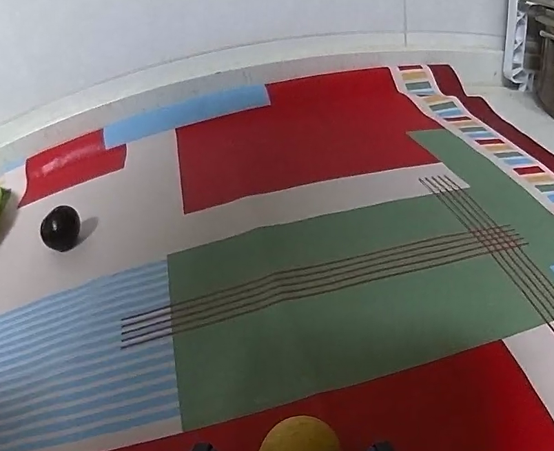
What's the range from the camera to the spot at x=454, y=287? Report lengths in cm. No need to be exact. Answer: About 18 cm
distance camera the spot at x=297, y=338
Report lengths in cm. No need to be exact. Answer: About 17 cm
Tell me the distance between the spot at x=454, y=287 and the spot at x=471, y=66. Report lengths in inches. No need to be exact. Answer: About 14 in
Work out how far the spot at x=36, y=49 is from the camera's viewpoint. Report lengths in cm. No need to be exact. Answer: About 34 cm
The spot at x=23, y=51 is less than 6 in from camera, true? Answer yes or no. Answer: No
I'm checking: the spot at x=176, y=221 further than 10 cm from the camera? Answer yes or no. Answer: Yes
